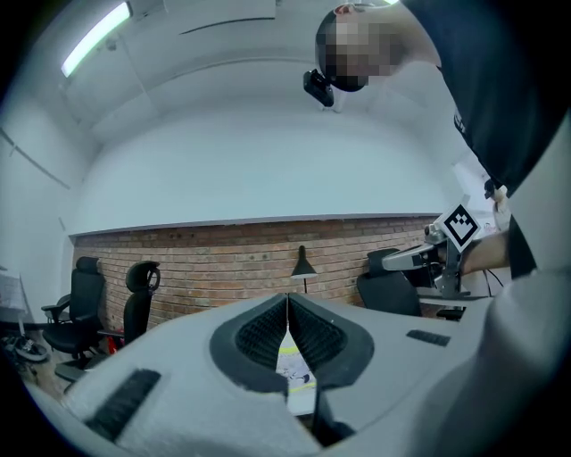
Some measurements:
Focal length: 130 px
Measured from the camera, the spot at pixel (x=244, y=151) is 98.2 centimeters away.
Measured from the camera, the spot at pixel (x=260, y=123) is 111.7 centimeters away.
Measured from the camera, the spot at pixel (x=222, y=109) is 118.9 centimeters away.
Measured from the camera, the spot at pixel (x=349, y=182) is 96.7 centimeters away.
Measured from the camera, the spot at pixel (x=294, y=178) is 93.2 centimeters away.
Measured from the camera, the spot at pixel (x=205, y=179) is 87.5 centimeters away.
